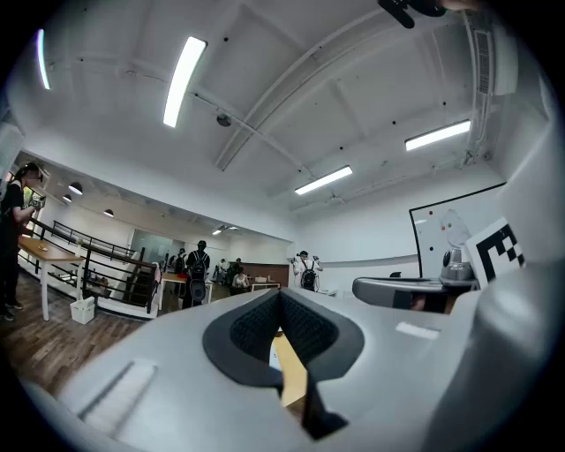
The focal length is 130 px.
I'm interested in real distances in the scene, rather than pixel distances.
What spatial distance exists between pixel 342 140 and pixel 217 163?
2.899m

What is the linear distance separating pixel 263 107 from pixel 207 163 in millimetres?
1958

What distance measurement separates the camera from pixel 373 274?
2.658m

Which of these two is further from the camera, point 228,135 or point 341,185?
point 341,185

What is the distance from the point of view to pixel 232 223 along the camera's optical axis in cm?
315.1

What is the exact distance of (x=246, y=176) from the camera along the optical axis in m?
3.622

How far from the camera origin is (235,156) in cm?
276.6

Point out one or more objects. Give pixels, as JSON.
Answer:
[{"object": "yellow table", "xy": [292, 373]}]

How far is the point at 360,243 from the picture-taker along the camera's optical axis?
120.99 inches

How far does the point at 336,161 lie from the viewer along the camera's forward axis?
2.756 m

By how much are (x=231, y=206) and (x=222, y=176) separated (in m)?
0.835

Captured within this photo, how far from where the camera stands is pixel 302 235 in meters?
4.562

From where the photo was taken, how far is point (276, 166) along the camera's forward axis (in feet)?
10.484

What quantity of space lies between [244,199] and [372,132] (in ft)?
10.908

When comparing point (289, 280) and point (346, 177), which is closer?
point (346, 177)

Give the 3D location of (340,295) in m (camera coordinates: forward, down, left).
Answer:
(3.094, 1.920, -1.642)

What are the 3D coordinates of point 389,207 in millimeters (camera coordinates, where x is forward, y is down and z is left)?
(2707, -377, -2739)
